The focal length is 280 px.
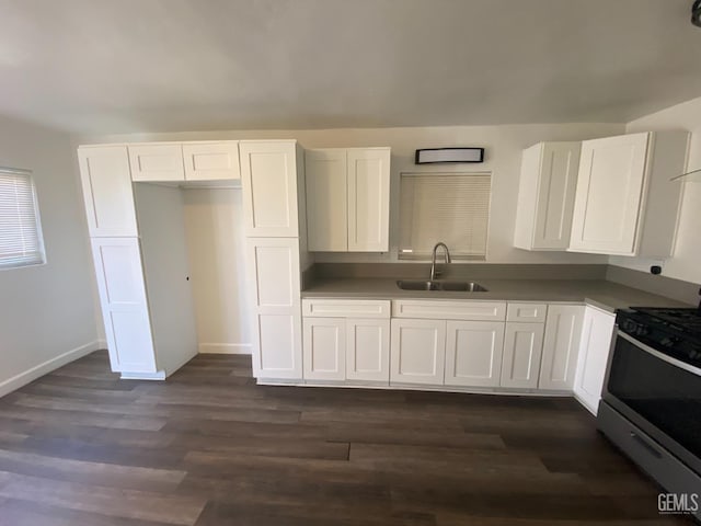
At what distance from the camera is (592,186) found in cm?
238

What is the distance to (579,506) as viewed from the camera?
1.57 m

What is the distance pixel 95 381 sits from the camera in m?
2.81

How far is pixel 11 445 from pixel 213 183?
8.26ft

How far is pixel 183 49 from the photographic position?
155 centimetres

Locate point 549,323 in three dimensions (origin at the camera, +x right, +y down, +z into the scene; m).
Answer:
(1.70, 0.52, 2.40)

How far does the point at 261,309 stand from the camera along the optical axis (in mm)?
2611

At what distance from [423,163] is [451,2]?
1.67m

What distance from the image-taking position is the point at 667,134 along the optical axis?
82.5 inches

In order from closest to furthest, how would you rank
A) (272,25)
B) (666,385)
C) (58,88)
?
1. (272,25)
2. (666,385)
3. (58,88)

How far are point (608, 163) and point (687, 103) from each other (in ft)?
2.17

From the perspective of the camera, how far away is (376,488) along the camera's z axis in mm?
1680

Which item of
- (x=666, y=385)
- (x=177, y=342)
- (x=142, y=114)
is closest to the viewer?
(x=666, y=385)

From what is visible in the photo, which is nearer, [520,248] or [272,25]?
[272,25]

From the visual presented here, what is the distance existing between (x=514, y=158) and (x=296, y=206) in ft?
7.27

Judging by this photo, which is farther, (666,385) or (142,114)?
(142,114)

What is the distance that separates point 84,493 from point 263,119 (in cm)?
296

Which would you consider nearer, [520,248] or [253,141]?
[253,141]

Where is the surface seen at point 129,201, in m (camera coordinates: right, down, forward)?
(-1.98, -0.55, 2.52)

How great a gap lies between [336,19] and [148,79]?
1394mm

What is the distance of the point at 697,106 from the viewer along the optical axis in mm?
2088

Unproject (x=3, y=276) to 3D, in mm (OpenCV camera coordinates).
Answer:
(-3193, 126, 2592)

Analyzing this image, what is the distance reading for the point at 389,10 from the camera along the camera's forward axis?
1.27 metres
